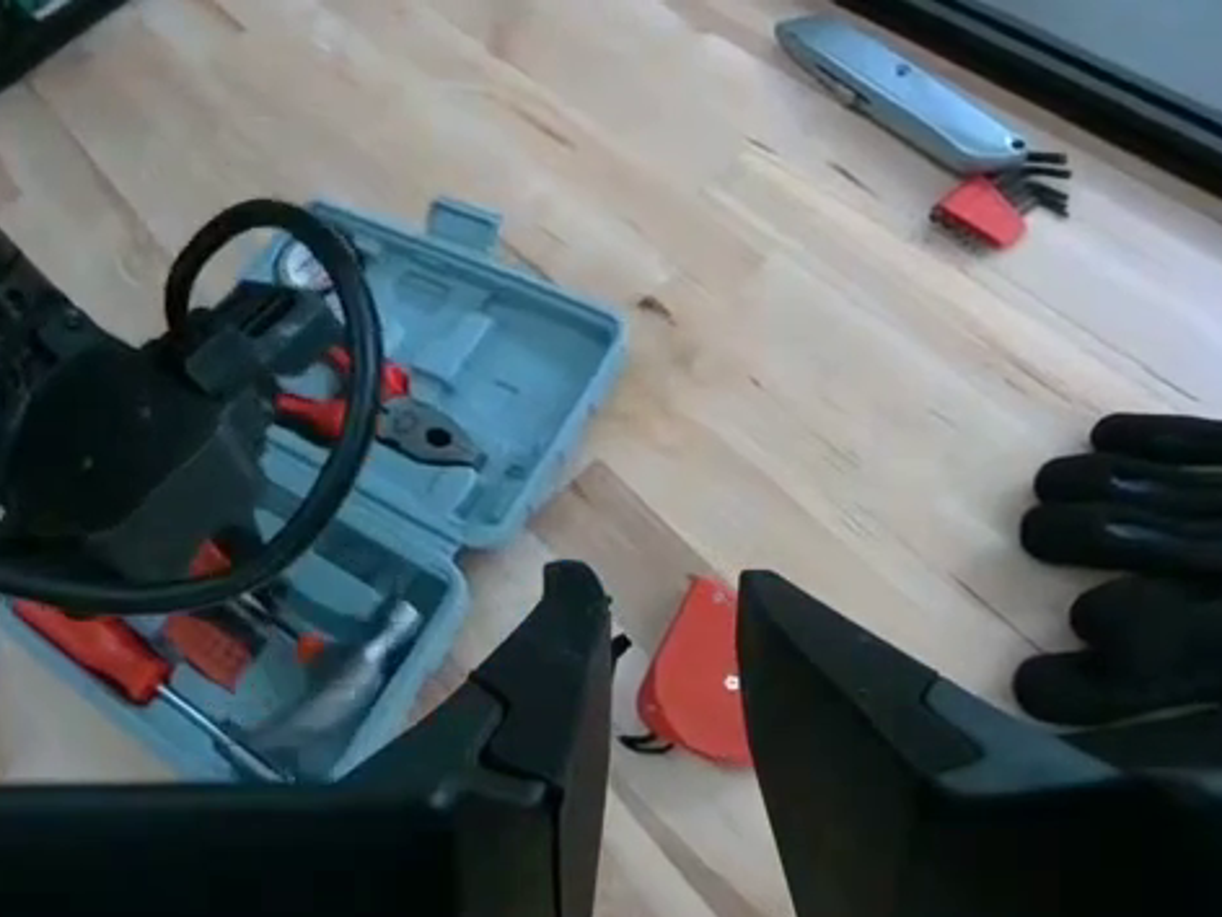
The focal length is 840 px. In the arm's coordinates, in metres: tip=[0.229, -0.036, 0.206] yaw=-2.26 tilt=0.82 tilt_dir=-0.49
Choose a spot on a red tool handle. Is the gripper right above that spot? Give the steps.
Red tool handle: at (99, 643)
Spot straight below the gripper: (756, 776)
Gap right in the image ≈ -0.264 m
Gap up in the image ≈ 0.052 m
Image right, in the arm's axes = (cos(yaw), sin(yaw)) = (cos(-2.26), sin(-2.26)) = (-0.636, -0.772)
Image up, in the arm's axes = (-sin(yaw), cos(yaw)) = (0.772, -0.636)
Move = gap right · image right + gap up · image up = -0.264 · (-0.636, -0.772) + 0.052 · (0.772, -0.636) = (0.208, 0.171) m
Target = tip + move = (0.229, -0.036) + (0.208, 0.171) = (0.437, 0.135) m
Length of the move = √(0.208² + 0.171²) = 0.269 m
Lined up (within 0.02 m)? 0.269 ≥ 0.02, so no
